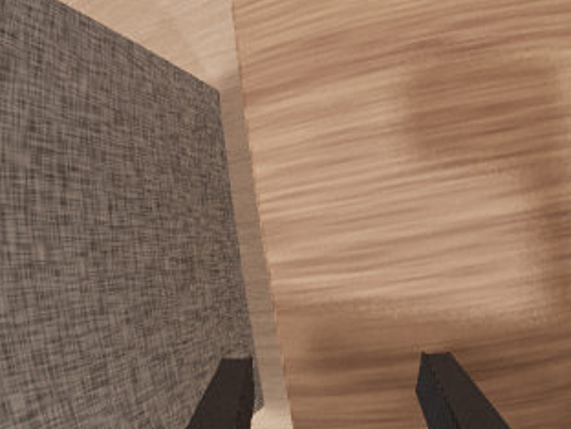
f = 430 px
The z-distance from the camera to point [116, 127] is 58.4 centimeters.
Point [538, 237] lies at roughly 10.4 centimeters from the camera.
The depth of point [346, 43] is 12.6 centimeters.
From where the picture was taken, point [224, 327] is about 77.2 centimeters away.
